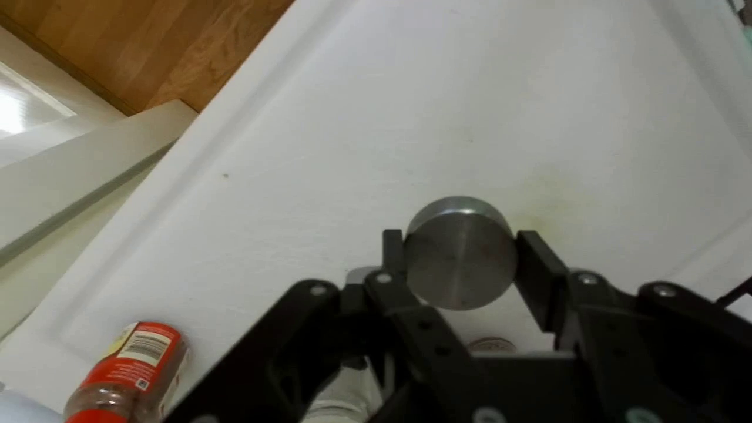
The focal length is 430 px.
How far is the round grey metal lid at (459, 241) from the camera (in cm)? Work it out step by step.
Real span ≈ 4.4 cm
Edges: (459, 196), (459, 310)
Apparent span = 310 - 196 = 114 px
Depth = focal length * real span / apparent span = 430 * 4.4 / 114 = 16.6 cm
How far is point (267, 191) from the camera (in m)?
0.23
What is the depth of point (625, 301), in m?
0.12
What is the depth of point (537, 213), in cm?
24.6
